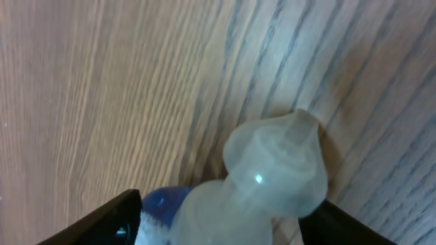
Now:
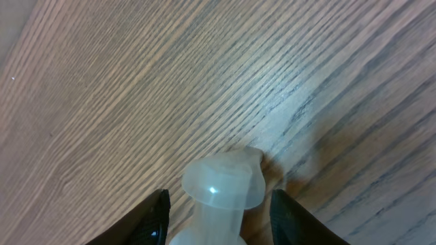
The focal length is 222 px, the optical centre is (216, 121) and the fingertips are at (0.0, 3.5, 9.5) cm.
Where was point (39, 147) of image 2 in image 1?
[49, 175]
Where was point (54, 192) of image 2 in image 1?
[77, 207]
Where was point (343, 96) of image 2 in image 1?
out of view
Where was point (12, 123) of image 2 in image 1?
[23, 163]
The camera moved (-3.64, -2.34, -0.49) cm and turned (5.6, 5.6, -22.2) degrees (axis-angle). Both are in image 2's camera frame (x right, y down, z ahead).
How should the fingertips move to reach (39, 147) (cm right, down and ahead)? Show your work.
Match in image 1: (49, 175)
Lens distortion: small
With the camera's turn undone = (49, 175) rotated by (-5.6, -5.6, 22.2) degrees = (-4, 124)
Shift in x = -4 - 39 = -43 px
Pixels from centre = -4 - 216 = -220 px
Depth = (focal length * move right - pixels from centre * move ahead) / shift = (222 * (-3.64) - (-220) * (-0.49)) / (-43) = (-808.08 - 107.8) / (-43) = -915.88 / (-43) = 21.3 cm
Right of the camera: about -17.2 cm
Down from the camera: about 2.5 cm
Offset = (right, down, depth) - fingertips = (-17.2, 2.5, 21.3) - (0.0, 3.5, 9.5) = (-17.2, -1.0, 11.8) cm
Between the fingers? no
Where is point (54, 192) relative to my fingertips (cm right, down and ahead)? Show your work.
Match in image 1: (77, 207)
Lens distortion: small
With the camera's turn undone = (77, 207) rotated by (-5.6, -5.6, 22.2) degrees = (10, 169)
Shift in x = 10 - 54 = -44 px
Pixels from centre = 10 - 216 = -206 px
Depth = (focal length * move right - pixels from centre * move ahead) / shift = (222 * (-3.64) - (-206) * (-0.49)) / (-44) = (-808.08 - 100.94) / (-44) = -909.02 / (-44) = 20.7 cm
Right of the camera: about -15.3 cm
Down from the camera: about 6.8 cm
Offset = (right, down, depth) - fingertips = (-15.3, 6.8, 20.7) - (0.0, 3.5, 9.5) = (-15.3, 3.3, 11.2) cm
Between the fingers? no
